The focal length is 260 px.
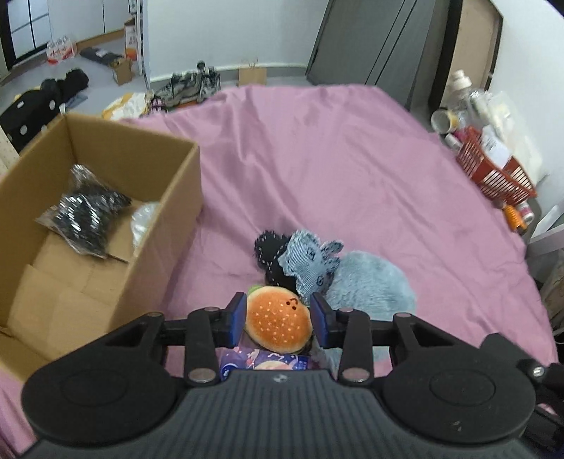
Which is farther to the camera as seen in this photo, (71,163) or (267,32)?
(267,32)

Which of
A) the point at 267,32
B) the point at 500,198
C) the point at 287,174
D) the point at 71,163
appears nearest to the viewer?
the point at 71,163

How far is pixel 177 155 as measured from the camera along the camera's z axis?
193 millimetres

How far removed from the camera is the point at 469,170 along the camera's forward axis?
408 mm

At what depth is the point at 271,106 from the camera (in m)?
0.36

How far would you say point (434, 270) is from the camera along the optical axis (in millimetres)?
267

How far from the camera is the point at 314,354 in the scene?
179mm

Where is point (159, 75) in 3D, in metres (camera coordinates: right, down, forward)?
(-0.579, -0.772, 0.998)

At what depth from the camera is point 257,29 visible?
1002 mm

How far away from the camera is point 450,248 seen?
0.29m

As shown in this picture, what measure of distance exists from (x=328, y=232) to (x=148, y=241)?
178 mm

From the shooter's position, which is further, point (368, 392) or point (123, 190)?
point (123, 190)

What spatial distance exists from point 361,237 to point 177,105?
1099 millimetres

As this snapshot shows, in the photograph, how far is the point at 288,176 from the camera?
0.980ft

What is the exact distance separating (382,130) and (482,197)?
22.2cm

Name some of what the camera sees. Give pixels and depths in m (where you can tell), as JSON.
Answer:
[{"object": "flat purple printed packet", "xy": [264, 364]}, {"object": "open brown cardboard box", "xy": [166, 226], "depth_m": 0.171}, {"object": "wrinkled pink bedsheet", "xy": [335, 170], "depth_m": 0.318}, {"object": "crinkled black-and-silver plastic bag", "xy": [85, 215], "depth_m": 0.186}]

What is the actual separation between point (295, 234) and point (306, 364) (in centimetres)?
10.3

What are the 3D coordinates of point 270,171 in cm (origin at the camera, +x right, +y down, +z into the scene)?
(-1.0, -7.3, 29.5)
